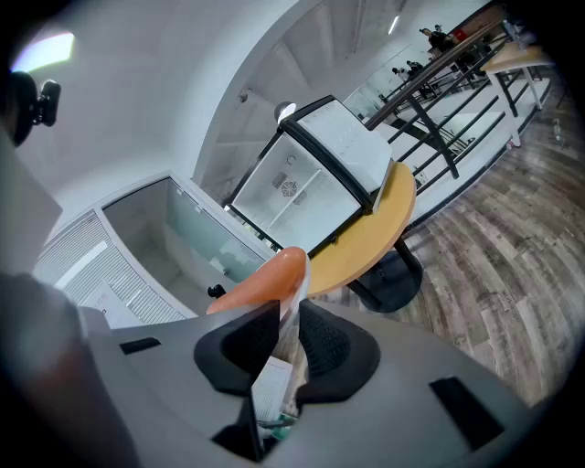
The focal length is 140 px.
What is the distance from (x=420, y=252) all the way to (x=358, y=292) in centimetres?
61.0

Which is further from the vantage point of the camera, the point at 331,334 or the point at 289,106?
the point at 289,106

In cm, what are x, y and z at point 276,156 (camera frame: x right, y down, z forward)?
(-7.3, -35.8, 60.8)

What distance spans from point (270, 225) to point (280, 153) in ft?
1.123

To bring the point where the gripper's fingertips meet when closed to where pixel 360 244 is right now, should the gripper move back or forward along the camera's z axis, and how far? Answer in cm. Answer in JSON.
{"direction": "forward", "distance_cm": 34.8}

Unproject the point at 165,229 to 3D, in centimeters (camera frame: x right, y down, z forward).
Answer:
(-214.7, -3.4, 187.3)

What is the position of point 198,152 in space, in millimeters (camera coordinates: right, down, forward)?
(-1053, -903, 1262)

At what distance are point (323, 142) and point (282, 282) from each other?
48.1 centimetres

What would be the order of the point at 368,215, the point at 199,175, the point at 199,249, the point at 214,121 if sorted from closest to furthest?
the point at 368,215 < the point at 214,121 < the point at 199,175 < the point at 199,249

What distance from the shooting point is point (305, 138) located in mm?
421

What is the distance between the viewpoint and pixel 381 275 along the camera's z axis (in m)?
1.017

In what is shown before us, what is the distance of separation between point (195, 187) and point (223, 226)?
60.5 cm

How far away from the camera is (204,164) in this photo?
149.2 cm

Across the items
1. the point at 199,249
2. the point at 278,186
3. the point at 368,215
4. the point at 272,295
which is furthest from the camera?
the point at 199,249

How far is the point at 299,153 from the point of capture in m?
0.650

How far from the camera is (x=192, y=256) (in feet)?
6.670

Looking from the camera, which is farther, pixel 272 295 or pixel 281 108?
pixel 281 108

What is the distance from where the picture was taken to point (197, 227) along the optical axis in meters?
1.624

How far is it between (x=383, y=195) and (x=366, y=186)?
0.419ft

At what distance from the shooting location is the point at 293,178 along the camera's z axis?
71.0cm

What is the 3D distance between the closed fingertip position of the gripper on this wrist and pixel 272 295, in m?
0.021

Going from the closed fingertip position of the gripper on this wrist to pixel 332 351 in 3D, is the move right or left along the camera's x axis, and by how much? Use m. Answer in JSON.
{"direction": "right", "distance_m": 0.031}

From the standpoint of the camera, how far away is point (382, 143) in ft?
1.705

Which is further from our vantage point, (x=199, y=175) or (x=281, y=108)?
(x=281, y=108)

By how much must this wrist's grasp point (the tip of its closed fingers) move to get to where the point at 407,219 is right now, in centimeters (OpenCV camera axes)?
(36.2, -9.0, 24.6)

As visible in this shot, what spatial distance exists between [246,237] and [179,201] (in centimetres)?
102.2

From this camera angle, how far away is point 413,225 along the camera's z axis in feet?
3.364
